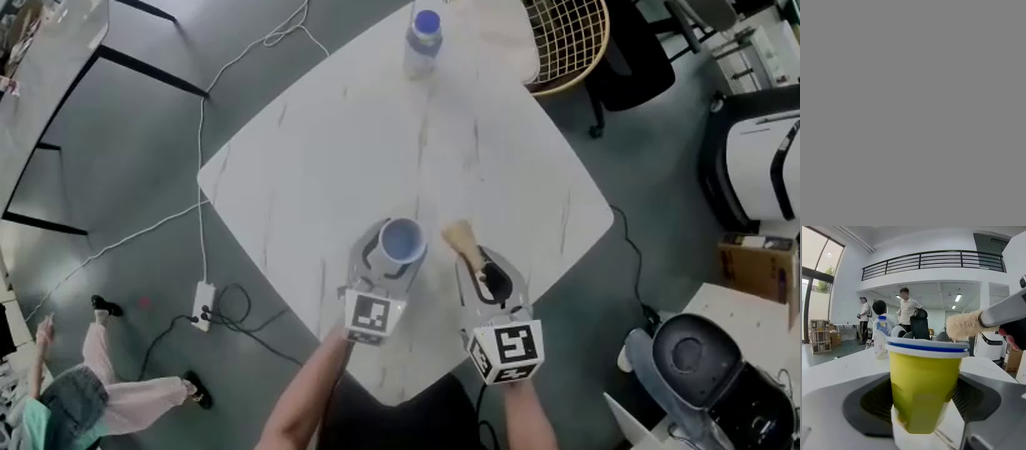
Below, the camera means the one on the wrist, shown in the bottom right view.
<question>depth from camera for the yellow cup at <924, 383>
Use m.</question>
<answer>Approximately 0.06 m.</answer>
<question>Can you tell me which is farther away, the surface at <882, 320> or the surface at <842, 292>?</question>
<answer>The surface at <842, 292>.</answer>
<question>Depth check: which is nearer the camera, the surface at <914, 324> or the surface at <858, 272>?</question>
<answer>The surface at <914, 324>.</answer>
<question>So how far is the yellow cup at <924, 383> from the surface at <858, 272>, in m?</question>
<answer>Approximately 5.53 m.</answer>
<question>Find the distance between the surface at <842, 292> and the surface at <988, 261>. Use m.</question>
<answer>Approximately 5.97 m.</answer>
